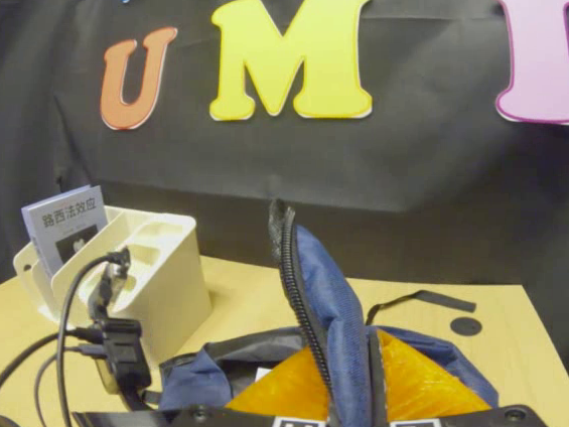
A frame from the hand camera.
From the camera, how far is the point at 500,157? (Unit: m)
About 0.430 metres
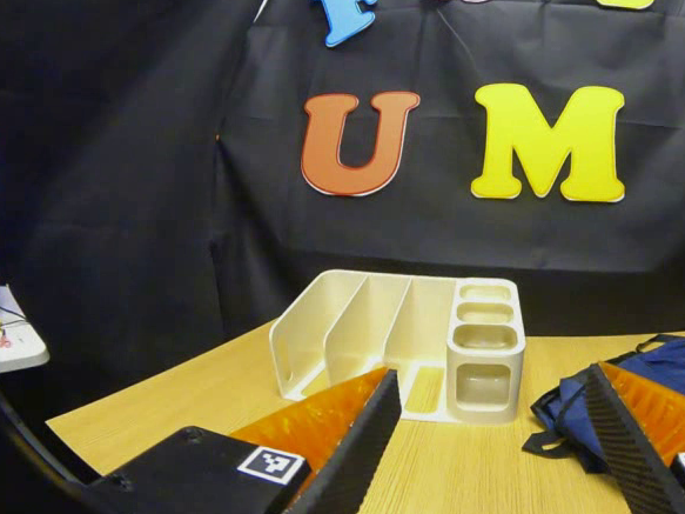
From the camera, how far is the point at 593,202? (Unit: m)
About 0.613 metres
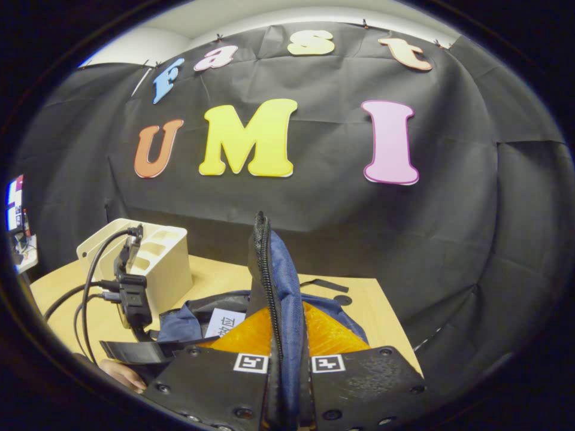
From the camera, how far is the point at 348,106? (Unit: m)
About 0.506 metres
